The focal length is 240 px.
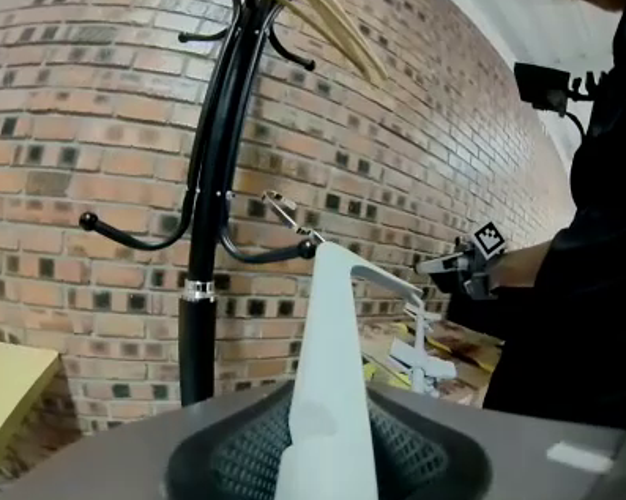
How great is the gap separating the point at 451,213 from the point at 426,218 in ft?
0.562

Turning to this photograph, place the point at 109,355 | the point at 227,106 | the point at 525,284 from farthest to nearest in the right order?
1. the point at 109,355
2. the point at 525,284
3. the point at 227,106

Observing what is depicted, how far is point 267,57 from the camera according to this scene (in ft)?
1.702

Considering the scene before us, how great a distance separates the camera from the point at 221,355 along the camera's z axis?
55.1cm

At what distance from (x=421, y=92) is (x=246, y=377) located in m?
1.116

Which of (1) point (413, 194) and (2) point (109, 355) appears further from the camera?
(1) point (413, 194)

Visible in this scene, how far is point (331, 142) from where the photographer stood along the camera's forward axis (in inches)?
24.52

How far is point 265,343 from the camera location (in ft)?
1.971

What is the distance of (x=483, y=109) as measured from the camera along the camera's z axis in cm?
95.7

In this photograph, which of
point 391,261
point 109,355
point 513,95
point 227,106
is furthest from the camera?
point 513,95

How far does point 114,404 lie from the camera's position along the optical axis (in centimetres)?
43.1

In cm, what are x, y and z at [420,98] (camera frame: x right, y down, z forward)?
(38.7, -56.1, 75.4)

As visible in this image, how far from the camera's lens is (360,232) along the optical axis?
27.37 inches

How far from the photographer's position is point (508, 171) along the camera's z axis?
1.126 m

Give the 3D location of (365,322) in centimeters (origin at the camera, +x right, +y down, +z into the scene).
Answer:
(16.9, 23.6, 74.0)

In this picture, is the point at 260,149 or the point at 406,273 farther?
the point at 406,273

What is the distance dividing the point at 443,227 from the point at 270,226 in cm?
69.0

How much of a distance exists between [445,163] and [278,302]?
813mm

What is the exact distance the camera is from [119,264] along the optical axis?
17.10 inches

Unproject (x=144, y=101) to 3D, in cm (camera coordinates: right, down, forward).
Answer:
(-36.8, -32.9, 41.7)

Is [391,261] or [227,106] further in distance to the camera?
[391,261]

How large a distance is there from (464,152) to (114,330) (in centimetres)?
134.6

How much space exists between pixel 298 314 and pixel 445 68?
3.767 feet
